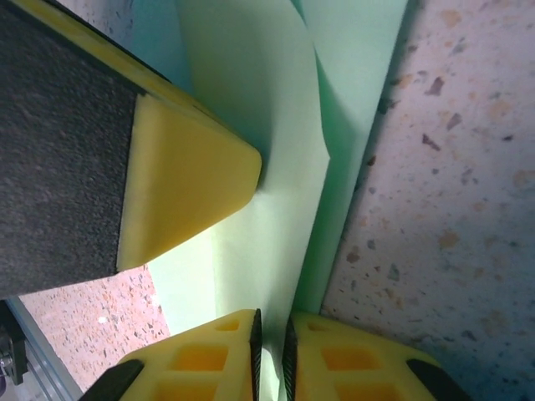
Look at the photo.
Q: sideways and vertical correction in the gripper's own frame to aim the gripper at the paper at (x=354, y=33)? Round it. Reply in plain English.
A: In gripper coordinates, pointing the fingers straight at the paper at (x=354, y=33) calls for a shift of 1 in right and 3 in up.
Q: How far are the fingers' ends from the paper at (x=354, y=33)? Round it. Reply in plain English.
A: Measured from the fingertips, the paper at (x=354, y=33) is 3 in away.
